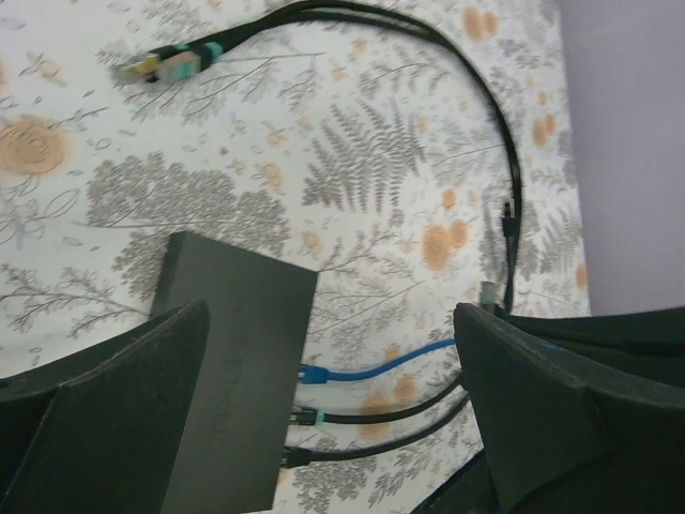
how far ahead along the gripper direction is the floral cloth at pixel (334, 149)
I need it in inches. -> 8.1
